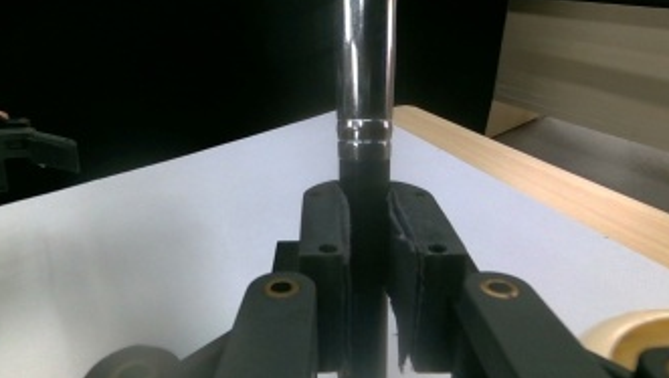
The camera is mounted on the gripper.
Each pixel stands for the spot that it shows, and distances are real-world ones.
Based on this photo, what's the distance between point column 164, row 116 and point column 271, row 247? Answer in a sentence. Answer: Point column 164, row 116 and point column 271, row 247 sit about 50.4 centimetres from each other.
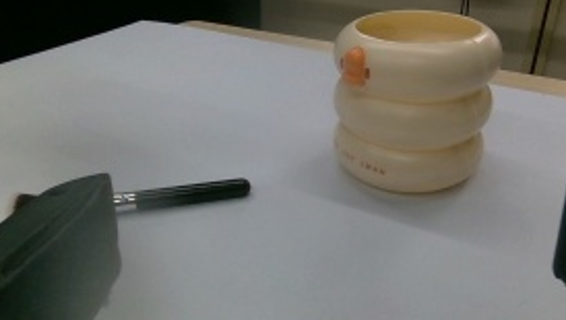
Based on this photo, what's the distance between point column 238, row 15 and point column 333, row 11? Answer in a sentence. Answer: Point column 238, row 15 and point column 333, row 11 sit about 46.0 centimetres from each other.
